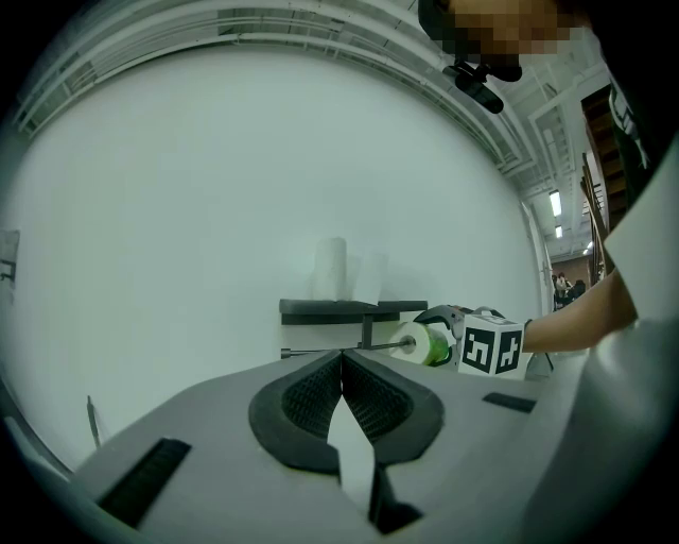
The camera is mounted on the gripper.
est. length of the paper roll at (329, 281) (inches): 3.8
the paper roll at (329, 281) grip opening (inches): 1.9
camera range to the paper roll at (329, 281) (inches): 9.4
